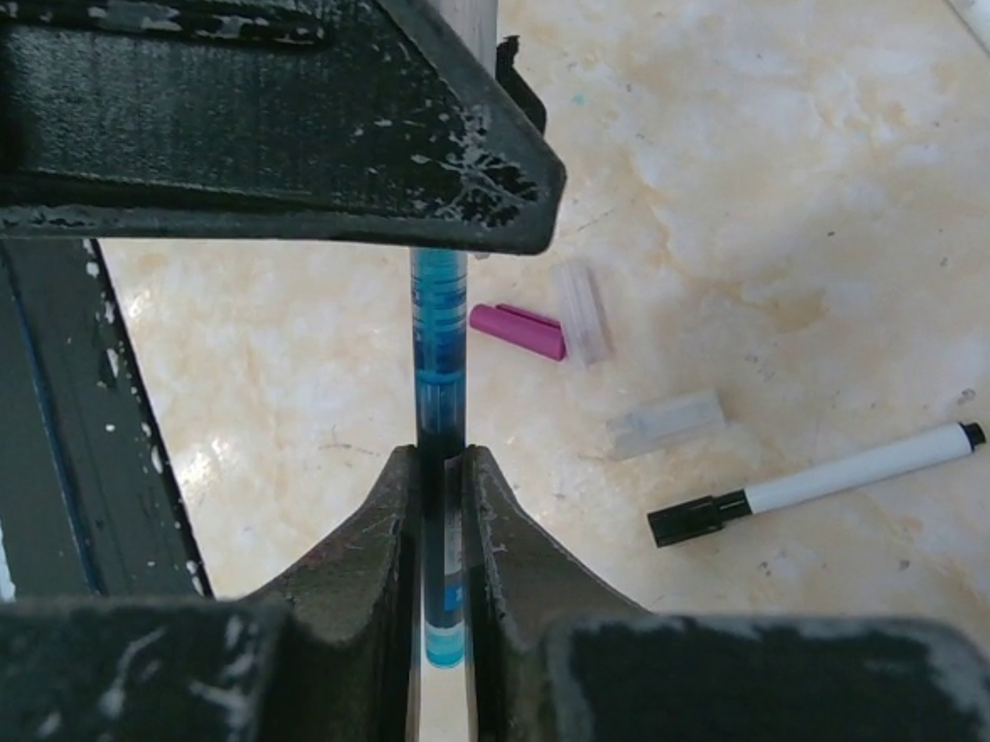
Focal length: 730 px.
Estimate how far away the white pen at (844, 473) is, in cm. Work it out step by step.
Physical span ≈ 10.4 cm
Opposite edges: (651, 531), (982, 432)
Span in pixels = √((982 - 651)² + (531 - 432)²) = 345 px
Distance from the camera = focal length · physical span / span in pixels = 730 · 10.4 / 345 = 22.0 cm
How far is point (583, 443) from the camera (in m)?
0.28
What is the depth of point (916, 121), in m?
0.25
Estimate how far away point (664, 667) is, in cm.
3.3
